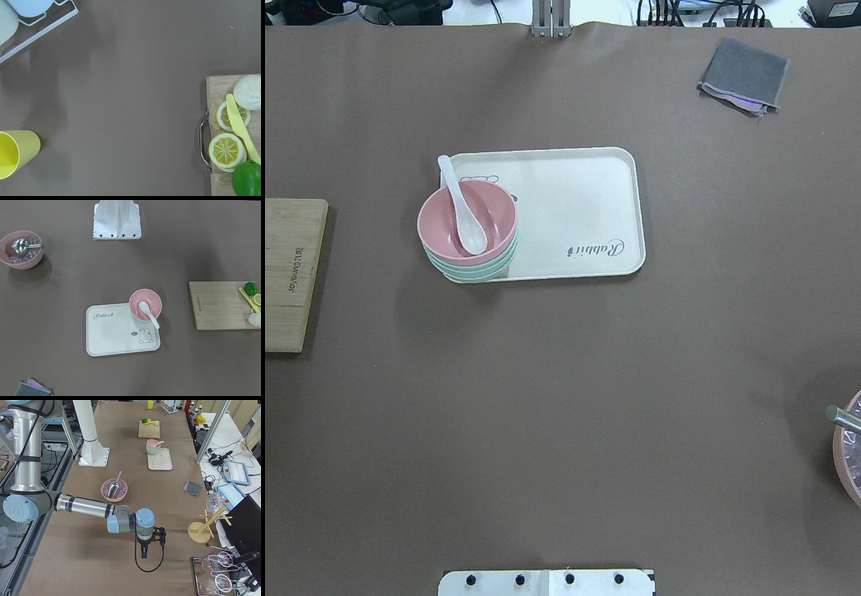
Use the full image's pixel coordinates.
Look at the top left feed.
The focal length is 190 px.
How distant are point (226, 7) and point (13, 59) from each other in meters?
0.433

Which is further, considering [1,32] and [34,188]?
[34,188]

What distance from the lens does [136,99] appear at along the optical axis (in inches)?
14.40

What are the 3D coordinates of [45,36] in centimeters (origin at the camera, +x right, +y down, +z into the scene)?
(-17.2, -12.7, 38.2)

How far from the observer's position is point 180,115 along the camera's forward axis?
0.360m

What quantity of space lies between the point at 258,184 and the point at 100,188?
0.872 feet

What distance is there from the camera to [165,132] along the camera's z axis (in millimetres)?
360

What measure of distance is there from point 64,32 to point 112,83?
0.468 ft

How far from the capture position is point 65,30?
1.245 feet

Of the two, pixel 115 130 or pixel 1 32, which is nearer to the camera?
pixel 1 32

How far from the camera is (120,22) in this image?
1.225 feet

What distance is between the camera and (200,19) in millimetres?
364

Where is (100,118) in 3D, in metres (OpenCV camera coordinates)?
(-0.059, 0.037, 0.369)

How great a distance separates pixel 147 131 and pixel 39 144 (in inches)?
8.27

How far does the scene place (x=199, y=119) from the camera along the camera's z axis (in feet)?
1.174

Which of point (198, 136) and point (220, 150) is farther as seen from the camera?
point (198, 136)

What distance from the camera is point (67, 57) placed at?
37.7 cm
